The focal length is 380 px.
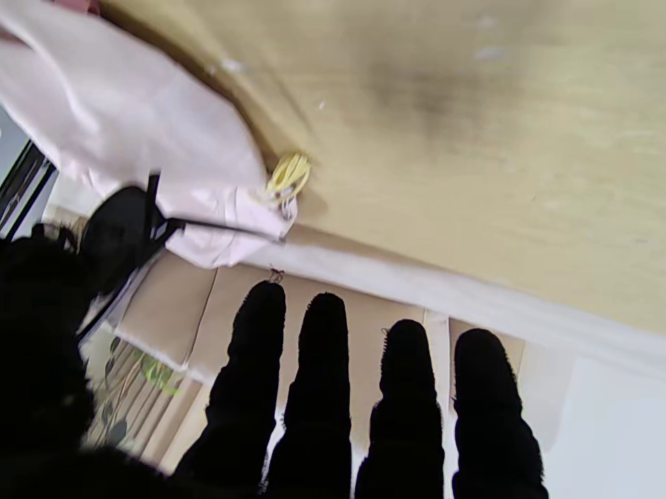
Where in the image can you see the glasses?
[118,235]

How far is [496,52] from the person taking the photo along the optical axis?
0.185 metres

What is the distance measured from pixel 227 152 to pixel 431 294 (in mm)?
334

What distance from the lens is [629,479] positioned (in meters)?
0.386

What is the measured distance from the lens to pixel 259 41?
249 millimetres

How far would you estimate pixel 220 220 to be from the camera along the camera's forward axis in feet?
1.790

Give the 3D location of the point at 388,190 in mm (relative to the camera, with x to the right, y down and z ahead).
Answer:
(55, -58, 384)

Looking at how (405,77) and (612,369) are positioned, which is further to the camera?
(612,369)

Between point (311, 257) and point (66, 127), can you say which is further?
point (311, 257)

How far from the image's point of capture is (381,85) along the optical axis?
0.789 feet

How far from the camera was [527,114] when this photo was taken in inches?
8.42

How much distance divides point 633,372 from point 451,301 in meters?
0.201

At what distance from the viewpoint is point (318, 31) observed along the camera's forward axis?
22.0cm

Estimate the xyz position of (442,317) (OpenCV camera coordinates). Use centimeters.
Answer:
(14.5, 9.0, 50.8)

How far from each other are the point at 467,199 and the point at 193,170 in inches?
9.42

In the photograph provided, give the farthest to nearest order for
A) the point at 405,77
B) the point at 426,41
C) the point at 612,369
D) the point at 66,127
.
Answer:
the point at 612,369 → the point at 66,127 → the point at 405,77 → the point at 426,41

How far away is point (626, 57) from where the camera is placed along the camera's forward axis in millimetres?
161

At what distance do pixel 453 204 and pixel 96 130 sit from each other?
297mm
